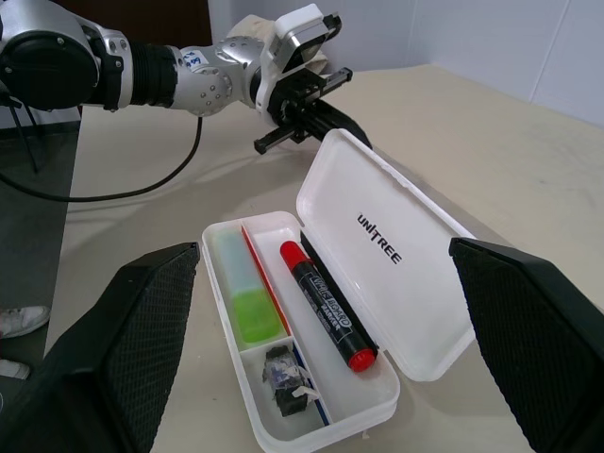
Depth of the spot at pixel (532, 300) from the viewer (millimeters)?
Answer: ~68mm
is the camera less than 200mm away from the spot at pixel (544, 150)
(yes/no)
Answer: No
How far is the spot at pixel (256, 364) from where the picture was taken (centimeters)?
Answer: ~23.5cm
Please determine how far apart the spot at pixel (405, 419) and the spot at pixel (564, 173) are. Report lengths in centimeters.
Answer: ~38.8cm
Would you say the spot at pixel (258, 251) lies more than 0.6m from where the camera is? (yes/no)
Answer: No
